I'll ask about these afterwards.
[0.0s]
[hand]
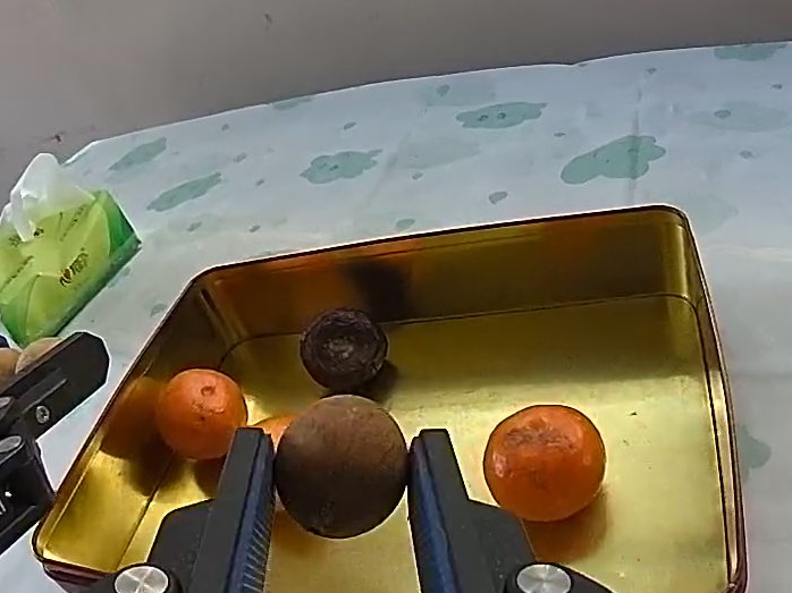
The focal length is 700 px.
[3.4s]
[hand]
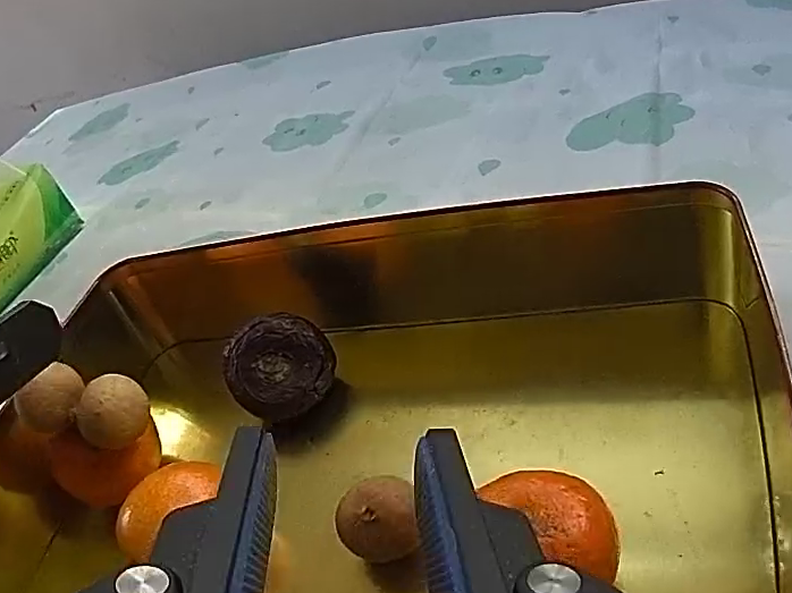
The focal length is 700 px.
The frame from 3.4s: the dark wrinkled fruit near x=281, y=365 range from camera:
235 mm.
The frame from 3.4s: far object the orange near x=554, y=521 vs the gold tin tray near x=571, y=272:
The gold tin tray.
